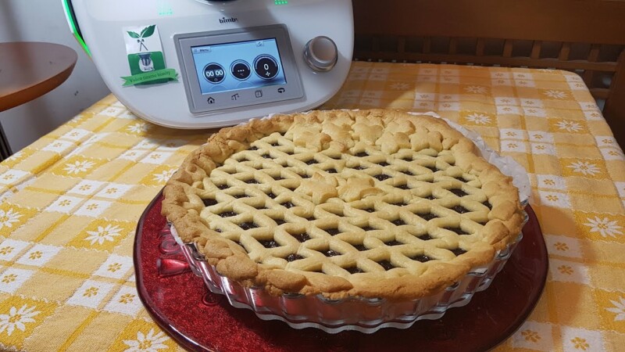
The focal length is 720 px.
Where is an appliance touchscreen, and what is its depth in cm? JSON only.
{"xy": [238, 66], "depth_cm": 78.8}
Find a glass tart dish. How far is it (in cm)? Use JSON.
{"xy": [344, 219], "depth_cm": 58.2}
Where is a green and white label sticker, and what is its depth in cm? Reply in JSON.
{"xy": [146, 57], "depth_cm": 77.4}
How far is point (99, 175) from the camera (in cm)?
72.9
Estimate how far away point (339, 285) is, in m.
0.506
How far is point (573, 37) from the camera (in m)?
0.969
